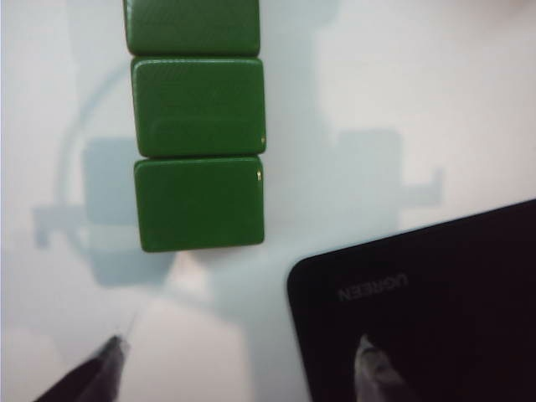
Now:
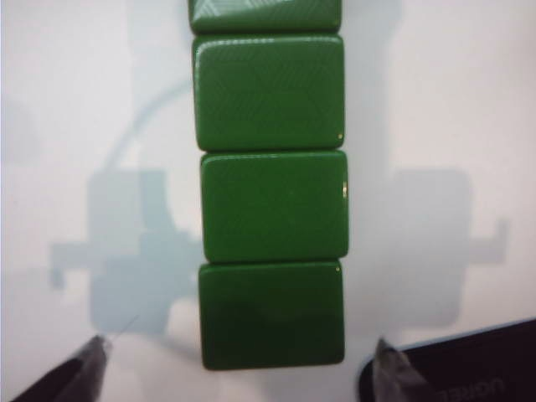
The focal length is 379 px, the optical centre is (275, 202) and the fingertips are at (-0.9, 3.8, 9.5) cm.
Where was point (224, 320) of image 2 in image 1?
[157, 206]
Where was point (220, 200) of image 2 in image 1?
[151, 100]
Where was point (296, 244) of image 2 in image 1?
[220, 141]
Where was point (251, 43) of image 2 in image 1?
out of view
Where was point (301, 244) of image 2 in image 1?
[225, 141]
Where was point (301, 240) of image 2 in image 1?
[224, 137]
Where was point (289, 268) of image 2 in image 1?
[214, 162]
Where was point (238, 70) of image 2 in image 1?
out of view
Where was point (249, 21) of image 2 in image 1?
out of view
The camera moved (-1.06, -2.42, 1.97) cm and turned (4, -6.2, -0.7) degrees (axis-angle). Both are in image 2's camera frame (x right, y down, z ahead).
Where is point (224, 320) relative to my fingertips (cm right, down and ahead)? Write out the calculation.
Match in image 1: (157, 206)
Lens distortion: small
Without the rotation = (157, 206) rotated by (-4, 6.2, 0.7) degrees = (200, 231)
Shift in y = 231 − 320 = -89 px
Pixels from centre = 231 − 202 = 29 px
Depth = (focal length × move down − pixels from centre × move ahead) ÷ shift = (379 × (-2.42) − 29 × 1.97) ÷ (-89) = (-917.18 − 57.13) ÷ (-89) = -974.31 ÷ (-89) = 10.9 cm
Right of the camera = (x − centre x) × depth ÷ focal length = (224 − 275) × 10.9 ÷ 379 = -1.5 cm
Down from the camera = (y − centre y) × depth ÷ focal length = (320 − 202) × 10.9 ÷ 379 = 3.4 cm
Offset = (right, down, depth) − fingertips = (-1.5, 3.4, 10.9) − (-0.9, 3.8, 9.5) = (-0.6, -0.4, 1.4) cm
Between the fingers? maybe
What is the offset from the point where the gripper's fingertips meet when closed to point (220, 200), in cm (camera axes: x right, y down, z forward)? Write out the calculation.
Match in image 1: (151, 100)
Lens distortion: small
Without the rotation = (151, 100) rotated by (-4, 6.2, 0.7) degrees = (198, 129)
Shift in y = 129 − 200 = -71 px
Pixels from centre = 129 − 202 = -73 px
Depth = (focal length × move down − pixels from centre × move ahead) ÷ shift = (379 × (-2.42) − (-73) × 1.97) ÷ (-71) = (-917.18 − (-143.81)) ÷ (-71) = -773.37 ÷ (-71) = 10.9 cm
Right of the camera = (x − centre x) × depth ÷ focal length = (220 − 275) × 10.9 ÷ 379 = -1.6 cm
Down from the camera = (y − centre y) × depth ÷ focal length = (200 − 202) × 10.9 ÷ 379 = -0.1 cm
Offset = (right, down, depth) − fingertips = (-1.6, -0.1, 10.9) − (-0.9, 3.8, 9.5) = (-0.7, -3.9, 1.4) cm
Between the fingers? no
